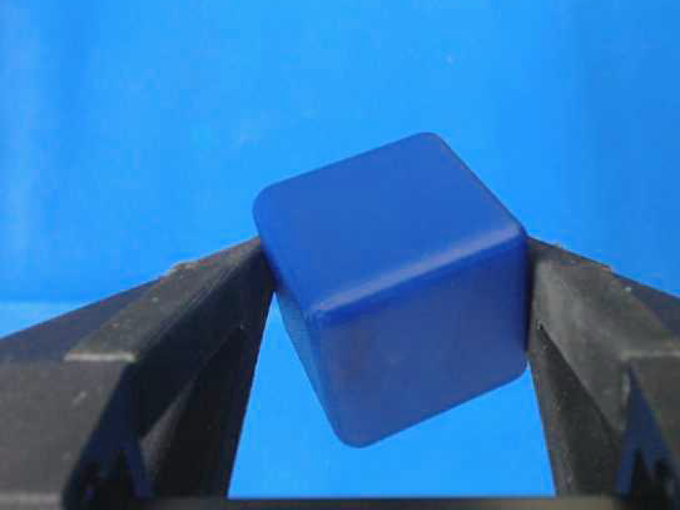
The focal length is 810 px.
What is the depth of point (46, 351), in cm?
9.0
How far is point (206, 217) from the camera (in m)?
0.392
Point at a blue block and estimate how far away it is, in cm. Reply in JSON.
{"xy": [395, 286], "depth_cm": 12.6}
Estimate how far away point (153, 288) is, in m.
0.116
